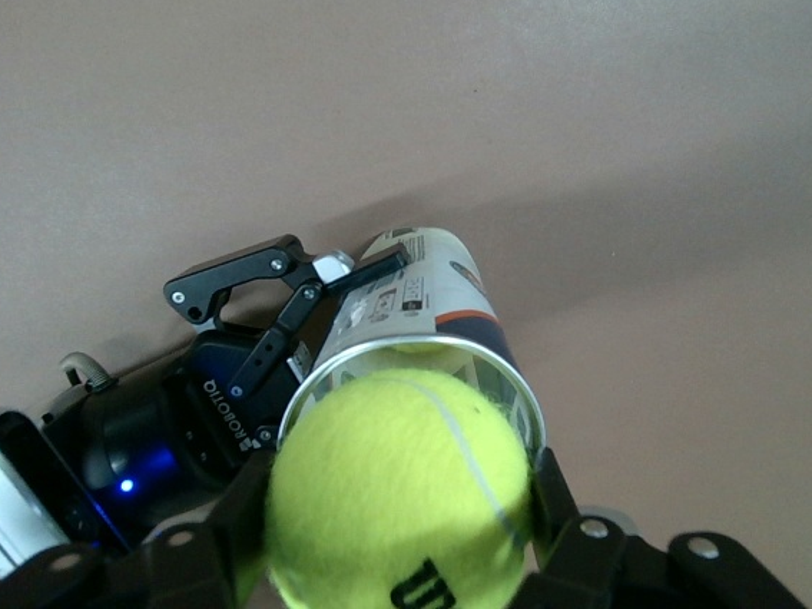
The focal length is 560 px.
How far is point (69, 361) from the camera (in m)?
0.263
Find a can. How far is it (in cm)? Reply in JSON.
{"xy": [426, 315], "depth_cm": 17.0}
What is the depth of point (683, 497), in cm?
39.6
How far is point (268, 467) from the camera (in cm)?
14.2
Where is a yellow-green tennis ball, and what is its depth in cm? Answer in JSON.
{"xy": [400, 487], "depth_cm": 11.6}
